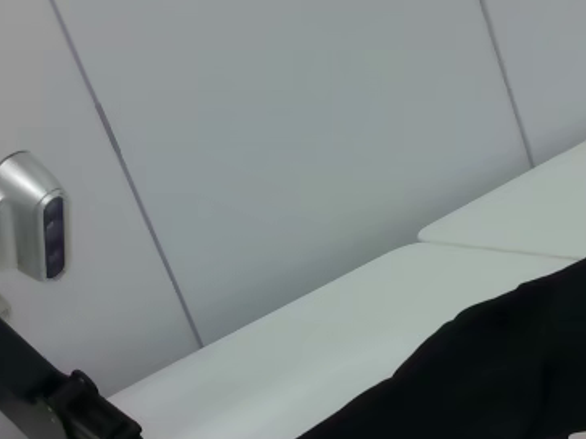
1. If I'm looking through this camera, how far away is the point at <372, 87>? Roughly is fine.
The point at <372, 87> sits about 0.94 m away.
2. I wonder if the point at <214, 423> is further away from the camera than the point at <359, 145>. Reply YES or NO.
NO.
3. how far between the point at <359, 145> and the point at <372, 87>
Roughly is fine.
I get 0.06 m.
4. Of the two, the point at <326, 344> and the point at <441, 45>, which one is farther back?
The point at <441, 45> lies farther out.
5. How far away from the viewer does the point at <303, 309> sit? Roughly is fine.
Maybe 0.84 m.
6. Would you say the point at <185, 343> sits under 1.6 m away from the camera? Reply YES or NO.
YES.
